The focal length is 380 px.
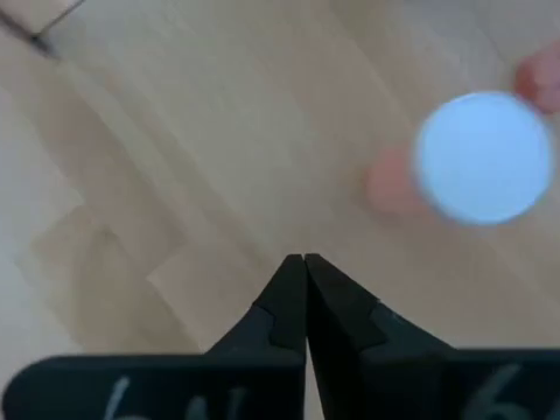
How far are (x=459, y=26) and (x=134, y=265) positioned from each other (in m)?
0.169

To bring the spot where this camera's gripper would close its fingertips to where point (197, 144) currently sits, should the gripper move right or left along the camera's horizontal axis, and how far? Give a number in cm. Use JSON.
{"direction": "left", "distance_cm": 3.8}

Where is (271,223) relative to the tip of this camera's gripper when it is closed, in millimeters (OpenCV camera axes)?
(-11, -13, 25)

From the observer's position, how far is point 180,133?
136mm

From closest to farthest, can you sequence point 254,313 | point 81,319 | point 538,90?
point 254,313, point 538,90, point 81,319

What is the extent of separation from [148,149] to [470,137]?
0.107m

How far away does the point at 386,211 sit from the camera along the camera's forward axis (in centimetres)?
13.3

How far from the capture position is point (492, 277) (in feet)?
0.432

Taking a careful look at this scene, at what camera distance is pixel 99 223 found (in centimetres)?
18.1

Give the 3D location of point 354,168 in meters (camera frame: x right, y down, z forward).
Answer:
(0.026, -0.015, 0.134)

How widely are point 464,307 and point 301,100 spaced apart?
3.64 inches

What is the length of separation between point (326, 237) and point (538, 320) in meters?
0.078

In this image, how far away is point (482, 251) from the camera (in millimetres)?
132

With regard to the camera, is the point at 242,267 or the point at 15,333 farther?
the point at 15,333

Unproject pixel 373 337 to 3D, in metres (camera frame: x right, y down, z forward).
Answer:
(0.015, 0.021, 0.062)

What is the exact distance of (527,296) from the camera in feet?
0.430

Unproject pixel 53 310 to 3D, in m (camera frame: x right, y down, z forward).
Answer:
(-0.111, 0.049, 0.181)

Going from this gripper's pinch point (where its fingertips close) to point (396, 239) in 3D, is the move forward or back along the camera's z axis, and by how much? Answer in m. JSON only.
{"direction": "forward", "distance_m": 0.024}

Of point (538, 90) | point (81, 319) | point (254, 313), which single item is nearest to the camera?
point (254, 313)

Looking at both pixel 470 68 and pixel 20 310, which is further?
pixel 20 310

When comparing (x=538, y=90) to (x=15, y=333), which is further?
(x=15, y=333)

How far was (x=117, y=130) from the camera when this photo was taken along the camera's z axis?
137 millimetres

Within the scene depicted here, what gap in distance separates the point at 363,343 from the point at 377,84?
0.331ft

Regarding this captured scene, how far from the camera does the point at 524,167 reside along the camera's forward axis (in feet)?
0.232

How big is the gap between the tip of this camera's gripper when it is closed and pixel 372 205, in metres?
0.039

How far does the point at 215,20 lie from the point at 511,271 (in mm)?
138

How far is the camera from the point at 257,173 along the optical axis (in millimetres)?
135
